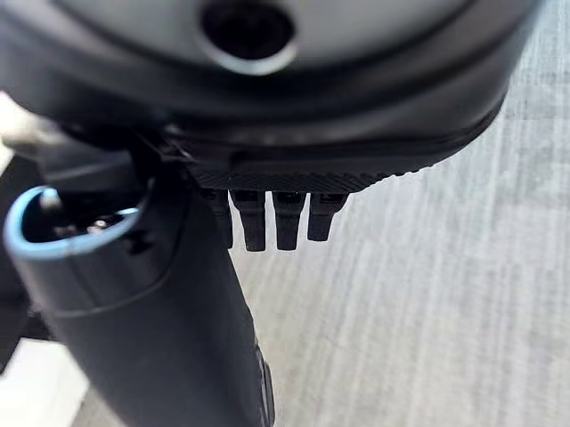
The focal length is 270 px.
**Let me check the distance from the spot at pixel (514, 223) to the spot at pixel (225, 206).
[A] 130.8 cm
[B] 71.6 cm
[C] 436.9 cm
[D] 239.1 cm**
[B]

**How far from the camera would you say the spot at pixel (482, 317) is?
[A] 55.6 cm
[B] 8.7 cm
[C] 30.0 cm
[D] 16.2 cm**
[A]

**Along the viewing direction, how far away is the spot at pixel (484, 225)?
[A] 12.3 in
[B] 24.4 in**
[B]

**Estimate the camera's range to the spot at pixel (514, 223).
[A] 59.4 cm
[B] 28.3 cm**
[A]

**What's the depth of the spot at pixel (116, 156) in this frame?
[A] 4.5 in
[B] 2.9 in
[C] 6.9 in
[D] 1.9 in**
[D]

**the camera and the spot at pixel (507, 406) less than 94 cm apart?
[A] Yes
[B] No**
[A]

